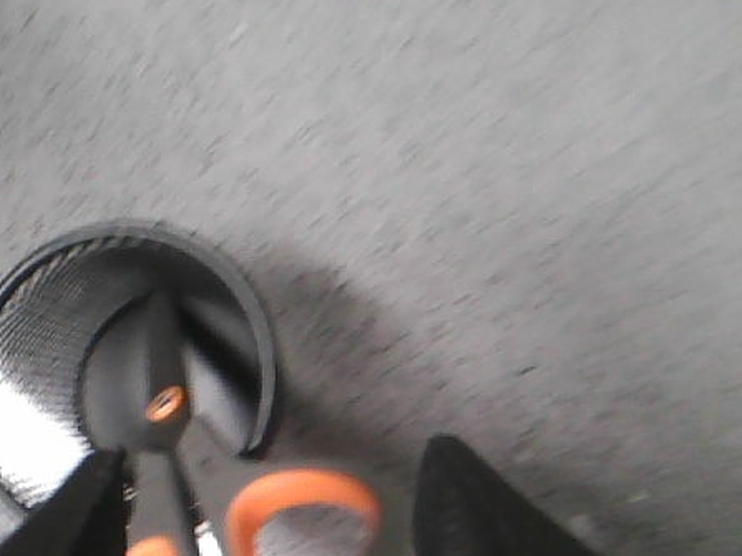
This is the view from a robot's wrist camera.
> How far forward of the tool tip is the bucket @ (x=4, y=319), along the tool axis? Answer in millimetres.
about 122 millimetres
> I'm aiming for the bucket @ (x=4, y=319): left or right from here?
left
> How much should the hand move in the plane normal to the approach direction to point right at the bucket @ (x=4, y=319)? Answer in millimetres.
left by 78 millimetres; down by 23 millimetres
